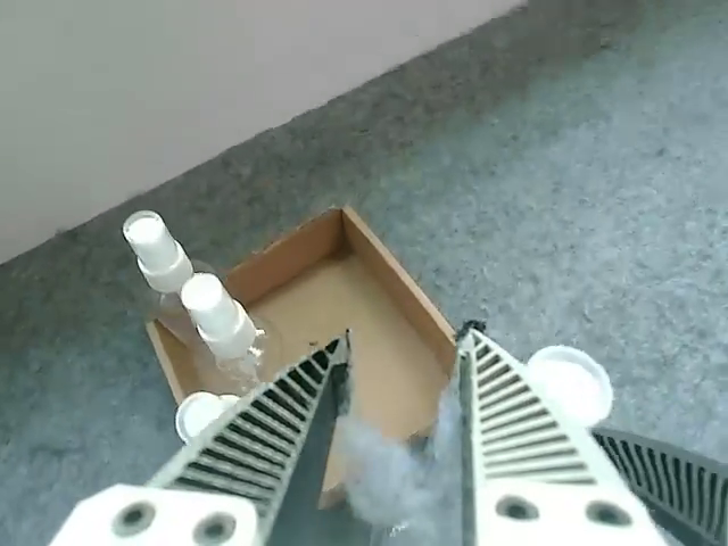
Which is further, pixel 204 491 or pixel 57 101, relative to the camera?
pixel 57 101

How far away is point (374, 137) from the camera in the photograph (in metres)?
0.45

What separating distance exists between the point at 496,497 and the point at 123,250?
1.346 feet

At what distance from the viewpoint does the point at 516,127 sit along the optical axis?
1.421ft

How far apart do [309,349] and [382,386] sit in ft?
0.18

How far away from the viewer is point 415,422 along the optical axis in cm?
31.2

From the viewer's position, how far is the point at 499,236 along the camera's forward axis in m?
0.38

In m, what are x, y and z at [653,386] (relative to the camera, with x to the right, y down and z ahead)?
(0.172, 0.068, 0.306)

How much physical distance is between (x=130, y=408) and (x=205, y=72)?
25.9cm

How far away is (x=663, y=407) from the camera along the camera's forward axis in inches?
11.73

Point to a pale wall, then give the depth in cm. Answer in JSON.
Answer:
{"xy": [172, 92], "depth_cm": 40.7}

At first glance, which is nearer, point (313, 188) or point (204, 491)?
point (204, 491)

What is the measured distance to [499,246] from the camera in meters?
0.37

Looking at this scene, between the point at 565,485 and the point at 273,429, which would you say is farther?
the point at 273,429

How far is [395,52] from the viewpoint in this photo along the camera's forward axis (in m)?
0.49

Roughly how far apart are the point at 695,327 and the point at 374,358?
0.20 m

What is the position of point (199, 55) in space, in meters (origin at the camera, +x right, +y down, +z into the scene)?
(-0.126, -0.167, 0.397)

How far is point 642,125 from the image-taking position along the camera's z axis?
0.42 meters
